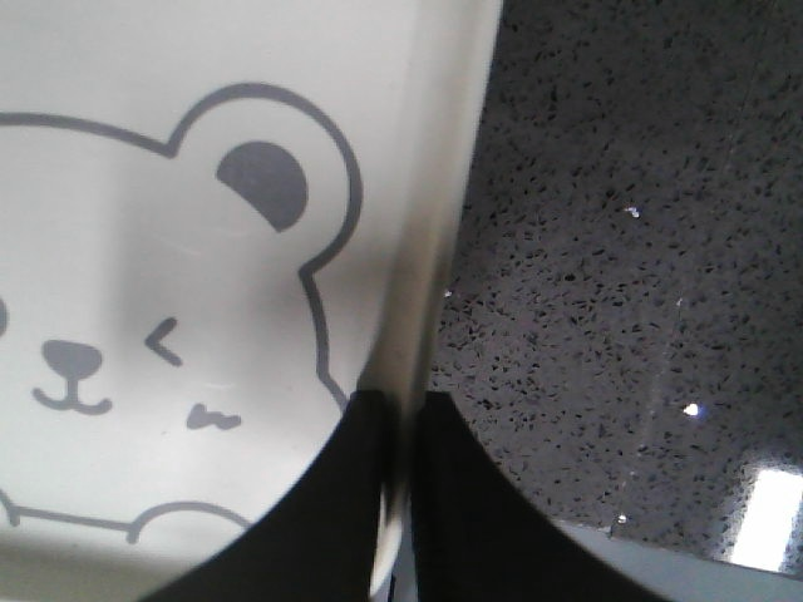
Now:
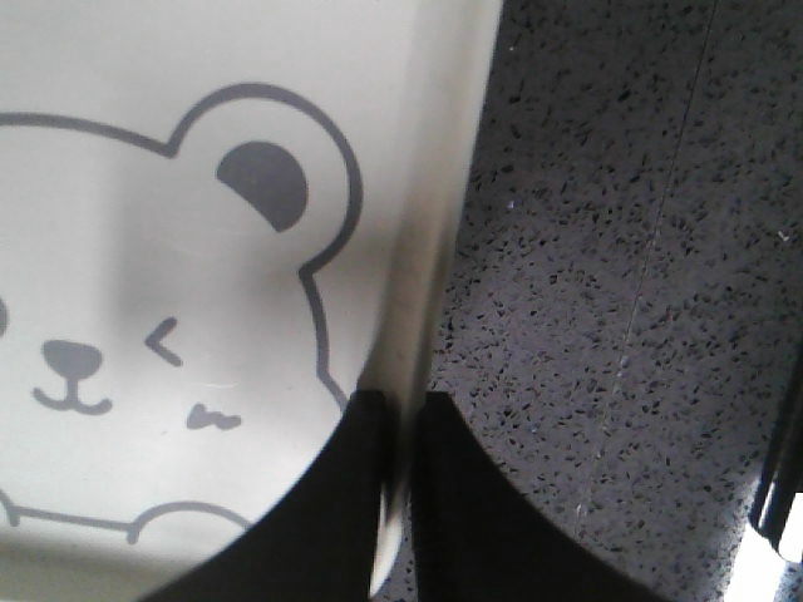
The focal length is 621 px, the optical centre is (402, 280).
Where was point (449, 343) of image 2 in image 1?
[552, 114]
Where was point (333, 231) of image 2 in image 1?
moved
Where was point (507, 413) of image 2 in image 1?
[609, 194]
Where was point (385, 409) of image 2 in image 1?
on the gripper
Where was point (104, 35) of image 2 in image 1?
out of view
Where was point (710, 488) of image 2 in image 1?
out of view
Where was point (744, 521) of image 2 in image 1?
out of view
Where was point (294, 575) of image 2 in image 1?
on the gripper
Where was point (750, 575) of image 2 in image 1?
out of view
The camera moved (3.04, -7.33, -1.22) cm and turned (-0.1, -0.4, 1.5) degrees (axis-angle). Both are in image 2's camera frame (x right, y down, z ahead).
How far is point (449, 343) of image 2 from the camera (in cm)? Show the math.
Match in image 1: (552, 114)
Lens distortion: small
Corrected for the turn = (552, 114) rotated by (0.1, 0.4, -1.5) degrees = (552, 109)
Parallax in y = 109 - 343 = -234 px
Pixels from centre = 109 - 280 = -171 px
Depth = (focal length × move down - pixels from centre × move ahead) / parallax = (621 × (-7.33) - (-171) × (-1.22)) / (-234) = (-4551.93 - 208.62) / (-234) = -4760.55 / (-234) = 20.3 cm
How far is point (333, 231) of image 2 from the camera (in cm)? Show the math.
Match in image 1: it moved, so can't triangulate
Estimated depth ≈ 12.4 cm
